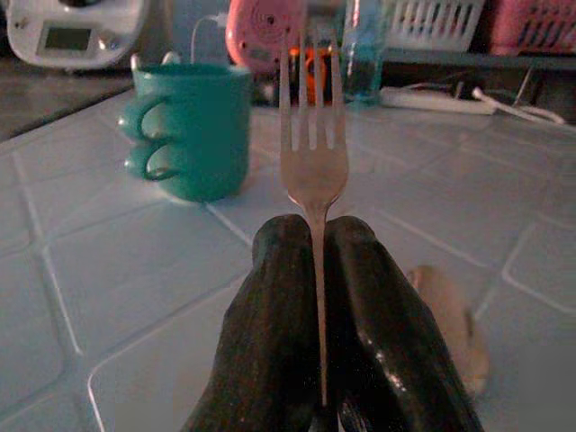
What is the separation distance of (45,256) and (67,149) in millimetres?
194

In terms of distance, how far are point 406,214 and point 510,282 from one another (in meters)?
0.085

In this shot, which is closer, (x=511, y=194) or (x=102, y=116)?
(x=511, y=194)

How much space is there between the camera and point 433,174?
0.350 metres

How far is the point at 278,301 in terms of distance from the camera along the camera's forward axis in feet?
0.205

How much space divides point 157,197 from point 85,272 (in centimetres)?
8.9

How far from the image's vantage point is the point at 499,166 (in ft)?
1.253

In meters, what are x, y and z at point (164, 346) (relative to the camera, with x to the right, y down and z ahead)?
(-0.053, 0.058, 0.155)

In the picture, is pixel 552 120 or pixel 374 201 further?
pixel 552 120

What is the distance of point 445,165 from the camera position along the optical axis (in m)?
0.375

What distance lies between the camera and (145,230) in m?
0.233

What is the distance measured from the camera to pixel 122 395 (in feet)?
0.443

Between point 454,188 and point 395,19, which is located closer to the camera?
point 454,188

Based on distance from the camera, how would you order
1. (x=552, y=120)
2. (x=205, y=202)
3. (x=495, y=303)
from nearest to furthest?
(x=495, y=303) < (x=205, y=202) < (x=552, y=120)

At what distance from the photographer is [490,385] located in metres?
0.145

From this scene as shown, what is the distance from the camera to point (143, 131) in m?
0.223

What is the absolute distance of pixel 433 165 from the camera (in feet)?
1.223

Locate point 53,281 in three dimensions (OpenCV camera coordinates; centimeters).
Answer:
(-12.0, 3.7, 18.7)

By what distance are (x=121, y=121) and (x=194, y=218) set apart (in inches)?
2.98

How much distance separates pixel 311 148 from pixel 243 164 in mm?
150

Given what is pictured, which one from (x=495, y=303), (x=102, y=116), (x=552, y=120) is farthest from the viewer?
(x=552, y=120)

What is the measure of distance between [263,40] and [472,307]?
541mm

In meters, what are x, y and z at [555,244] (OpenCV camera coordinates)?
(0.181, 0.023, 0.246)
